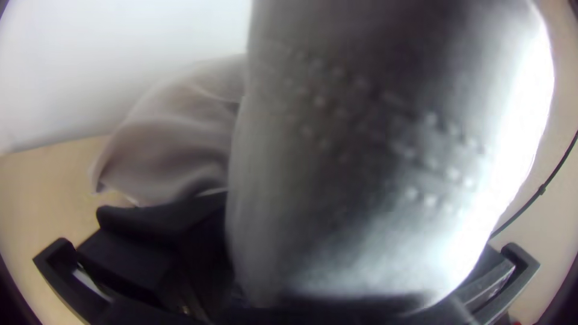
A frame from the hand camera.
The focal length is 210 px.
**Question:** Give me the range from the camera to the spot at pixel 130,29.
**Answer:** around 271 millimeters

**Question:** At what distance from the camera does the spot at pixel 204,17 appear?
**Answer:** around 314 millimeters

**Question:** What's the distance from my viewpoint to the spot at pixel 159,23?
**Answer:** around 290 millimeters

**Question:** For this image, determine the depth of the spot at pixel 190,19.
**Answer:** around 307 millimeters

